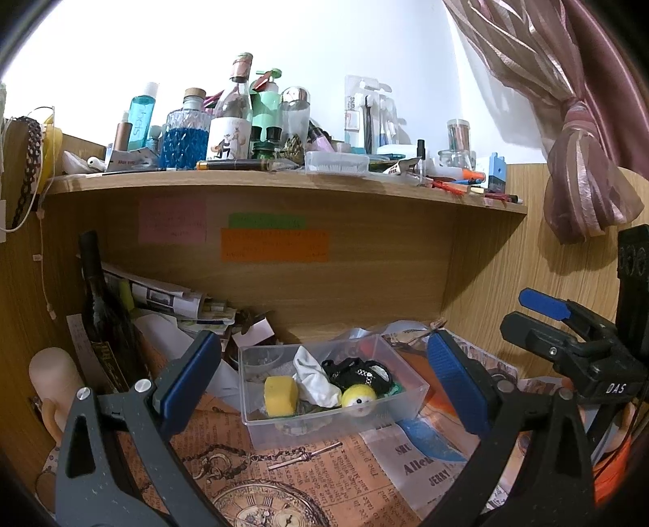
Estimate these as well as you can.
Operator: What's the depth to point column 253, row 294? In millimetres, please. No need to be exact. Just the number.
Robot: 477
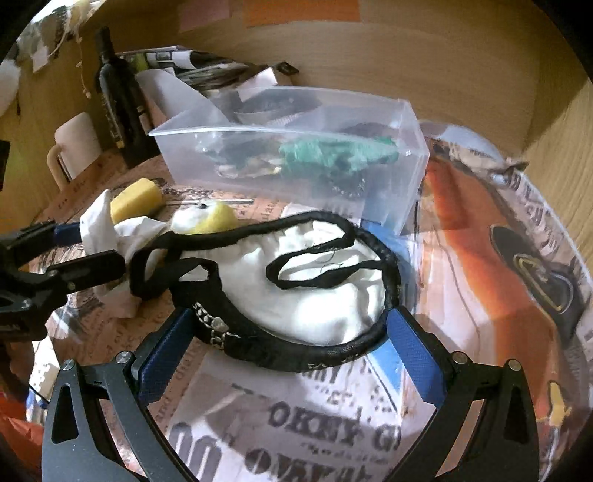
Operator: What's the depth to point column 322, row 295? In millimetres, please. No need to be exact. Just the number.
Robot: 118
